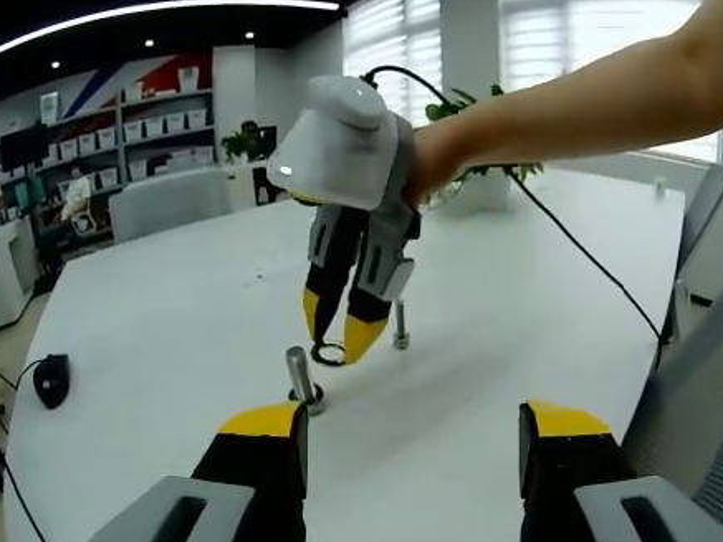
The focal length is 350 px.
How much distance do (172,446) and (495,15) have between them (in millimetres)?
3120

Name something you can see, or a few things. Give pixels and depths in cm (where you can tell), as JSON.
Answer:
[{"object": "large bolt", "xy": [298, 380], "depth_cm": 29.8}, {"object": "washer", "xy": [333, 349]}, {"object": "small bolt", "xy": [401, 329], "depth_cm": 38.8}]

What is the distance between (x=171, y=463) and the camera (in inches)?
9.75

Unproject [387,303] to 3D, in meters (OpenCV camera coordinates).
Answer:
(0.019, 0.023, 0.249)

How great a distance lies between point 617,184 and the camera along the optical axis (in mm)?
1366

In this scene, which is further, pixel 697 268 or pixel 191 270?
pixel 697 268

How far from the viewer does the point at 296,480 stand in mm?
83

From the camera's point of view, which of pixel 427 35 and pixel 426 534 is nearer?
pixel 426 534

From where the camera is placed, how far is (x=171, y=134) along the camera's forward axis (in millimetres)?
3906

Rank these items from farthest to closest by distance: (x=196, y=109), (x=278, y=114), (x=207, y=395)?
(x=278, y=114), (x=196, y=109), (x=207, y=395)

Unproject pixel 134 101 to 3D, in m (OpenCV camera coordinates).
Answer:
(-3.037, -2.121, 3.478)

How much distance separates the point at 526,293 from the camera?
49.0 cm

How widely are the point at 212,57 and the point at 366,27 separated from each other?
2.34m

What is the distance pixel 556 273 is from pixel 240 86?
5236 mm

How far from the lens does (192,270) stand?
67.8 centimetres

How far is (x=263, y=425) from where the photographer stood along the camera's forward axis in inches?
3.70

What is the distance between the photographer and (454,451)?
0.838 ft

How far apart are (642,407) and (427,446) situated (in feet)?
0.77
